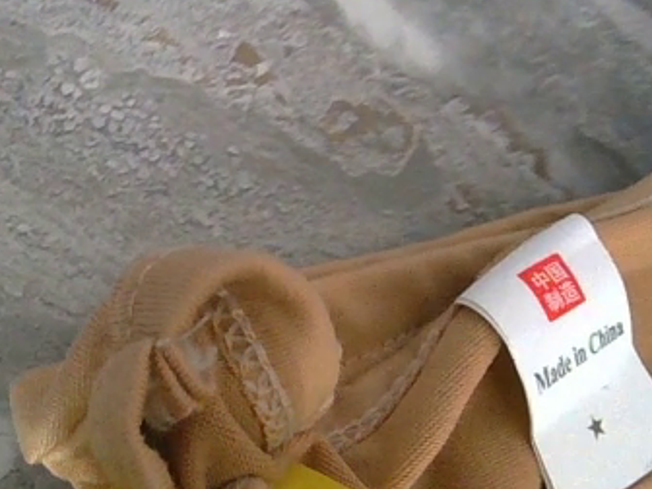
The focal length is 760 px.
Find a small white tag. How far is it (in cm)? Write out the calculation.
Position in the image: (552, 299)
Edges: (521, 247), (631, 484)
Span in the image = sqrt((631 - 521)**2 + (484 - 247)**2) = 261 px
Physical span ~ 3.4 cm
Distance = focal length * physical span / span in the image = 760 * 3.4 / 261 = 9.9 cm
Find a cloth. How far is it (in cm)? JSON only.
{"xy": [226, 367], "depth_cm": 7.7}
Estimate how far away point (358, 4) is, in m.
0.160
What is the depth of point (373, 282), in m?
0.118
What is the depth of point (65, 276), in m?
0.129
